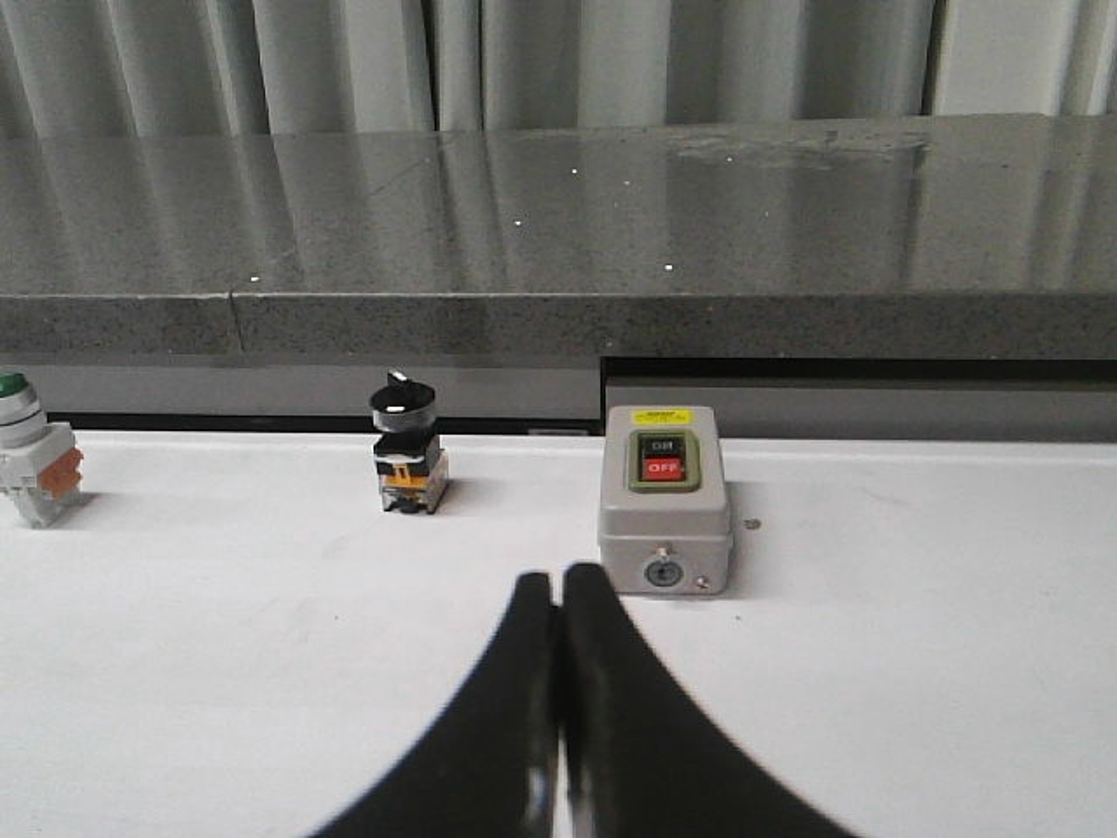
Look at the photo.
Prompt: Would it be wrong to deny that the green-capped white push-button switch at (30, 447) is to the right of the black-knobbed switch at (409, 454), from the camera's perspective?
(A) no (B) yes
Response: A

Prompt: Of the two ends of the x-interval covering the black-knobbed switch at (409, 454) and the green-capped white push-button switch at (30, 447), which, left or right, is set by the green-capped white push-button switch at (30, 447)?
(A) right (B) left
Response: B

